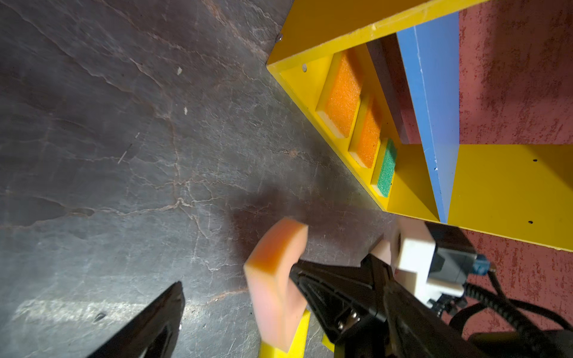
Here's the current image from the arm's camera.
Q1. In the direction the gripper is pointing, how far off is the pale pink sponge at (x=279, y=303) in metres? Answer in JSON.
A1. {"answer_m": 0.052}

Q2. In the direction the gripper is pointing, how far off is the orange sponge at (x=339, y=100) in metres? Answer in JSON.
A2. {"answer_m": 0.241}

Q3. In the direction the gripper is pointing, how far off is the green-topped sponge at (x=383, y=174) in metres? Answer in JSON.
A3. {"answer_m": 0.343}

